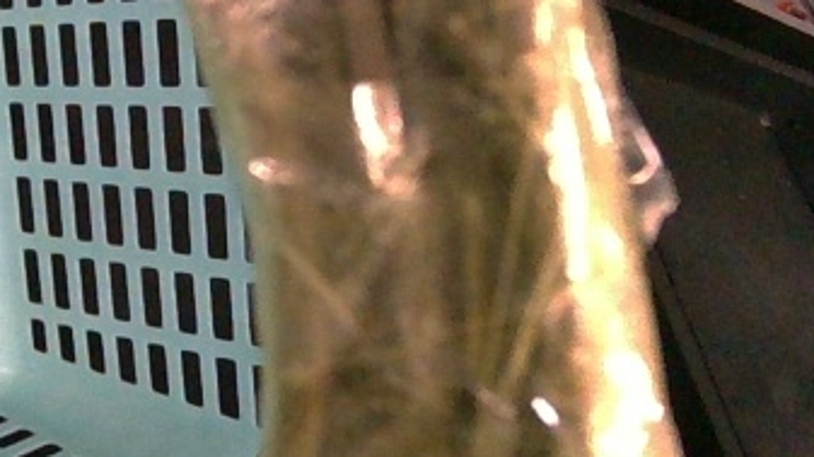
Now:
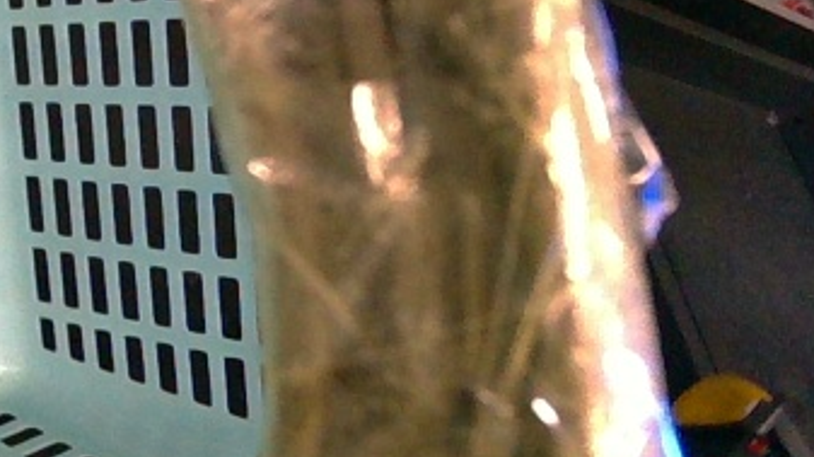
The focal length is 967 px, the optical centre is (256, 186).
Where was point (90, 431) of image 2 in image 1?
[81, 432]
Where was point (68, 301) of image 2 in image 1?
[59, 302]
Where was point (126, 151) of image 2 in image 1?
[117, 151]
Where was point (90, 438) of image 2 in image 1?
[81, 440]
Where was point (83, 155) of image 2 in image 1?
[74, 156]
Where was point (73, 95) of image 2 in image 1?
[64, 96]
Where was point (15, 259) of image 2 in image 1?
[6, 261]
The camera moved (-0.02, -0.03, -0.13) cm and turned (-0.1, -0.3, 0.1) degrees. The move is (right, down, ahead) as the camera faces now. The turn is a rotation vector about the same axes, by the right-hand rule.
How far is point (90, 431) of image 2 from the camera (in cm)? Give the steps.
Match in image 1: (81, 432)
Lens distortion: small
Corrected for the turn = (81, 432) rotated by (0.1, 0.3, -0.1) degrees = (87, 430)
Parallax in x = 87 - 90 = -3 px, too small to triangulate
Depth ≈ 35.2 cm
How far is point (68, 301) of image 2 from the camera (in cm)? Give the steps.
Match in image 1: (59, 302)
Lens distortion: small
Corrected for the turn = (59, 302) rotated by (0.1, 0.3, -0.1) degrees = (65, 301)
Parallax in x = 65 - 68 = -3 px, too small to triangulate
Depth ≈ 36.7 cm
